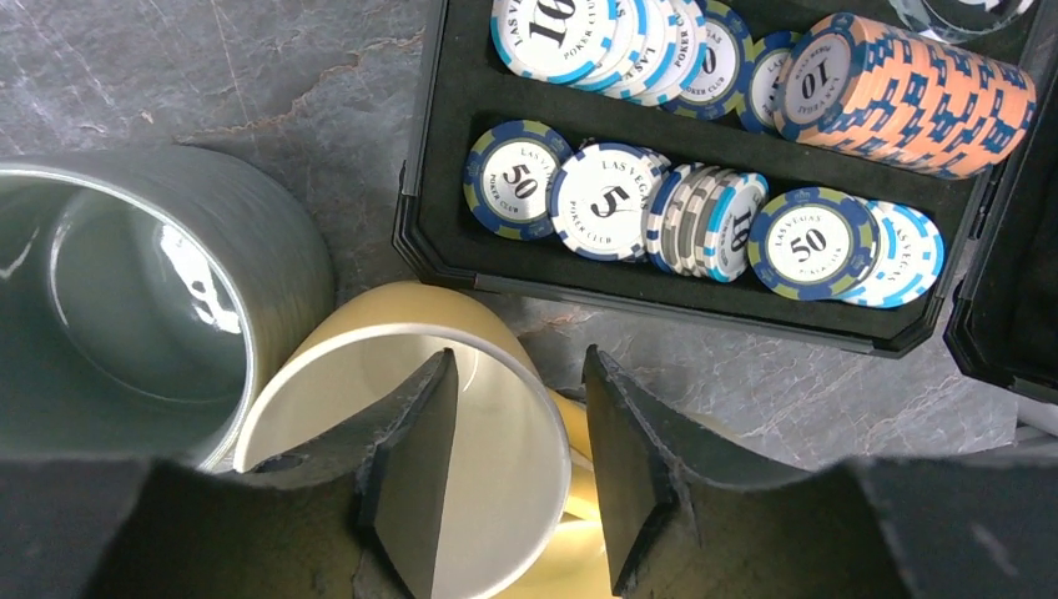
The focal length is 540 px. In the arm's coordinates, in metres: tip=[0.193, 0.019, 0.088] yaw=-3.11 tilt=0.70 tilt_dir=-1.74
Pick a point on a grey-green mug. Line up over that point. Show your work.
Grey-green mug: at (166, 277)
Going straight down, the gripper lands at: (520, 361)
Offset right in the image ~ -0.122 m
Offset up in the image ~ 0.015 m
Image right, in the arm's axes = (cos(yaw), sin(yaw)) = (cos(-3.11), sin(-3.11)) = (-1.000, -0.032)
Image up, in the arm's axes = (-sin(yaw), cos(yaw)) = (0.032, -1.000)
Move = offset right * image right + offset up * image up = -0.122 * (-1.000, -0.032) + 0.015 * (0.032, -1.000) = (0.122, -0.011) m
Target = tip + move = (0.193, 0.019) + (0.122, -0.011) = (0.315, 0.008) m
Length of the move = sqrt(0.122**2 + (-0.011)**2) = 0.122 m
Lined up before the move (within 0.02 m)? 0.122 >= 0.02, so no
